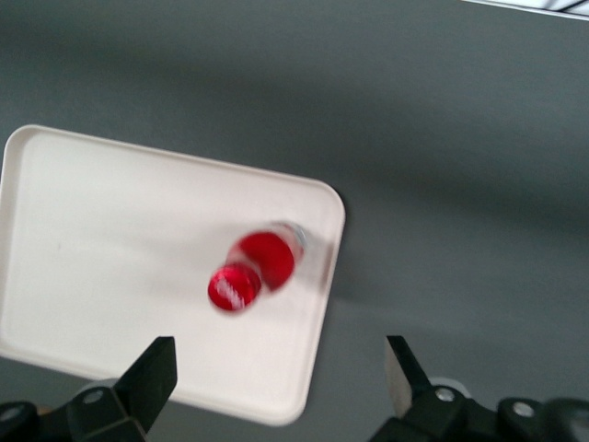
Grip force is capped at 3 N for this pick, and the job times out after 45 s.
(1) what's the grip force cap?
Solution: The grip force cap is 3 N.
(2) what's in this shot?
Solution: A small bottle with a red top is on a white tray on a dark grey surface, with black gripper fingers at the bottom edge.
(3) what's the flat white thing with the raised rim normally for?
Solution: It's a tray, normally used for carrying or holding items.
(4) How far does the camera sit from pixel (211, 412)? Report lengths in mm.
Solution: Somewhere near 404 mm.
(5) How far off is pixel (218, 109) from whoever took this picture? Report lengths in mm.
Solution: Its depth is about 379 mm.
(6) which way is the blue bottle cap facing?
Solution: The cap is red, not blue.
(7) which one is more distant the tray @ (110, 239) or the bottle @ (252, 272)
Solution: The tray sits farther back.
(8) Using depth, how far is the tray @ (110, 239) from the bottle @ (252, 272)? Report lengths in mm.
Solution: Best guess: 241 mm.
